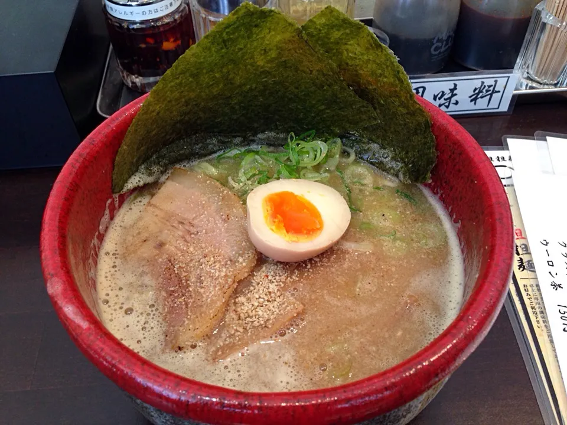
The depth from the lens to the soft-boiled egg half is 38.3 cm.
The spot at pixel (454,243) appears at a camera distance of 39.2 cm.
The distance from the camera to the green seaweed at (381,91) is 39.0 cm.
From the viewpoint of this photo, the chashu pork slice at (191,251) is 38.7 cm away.
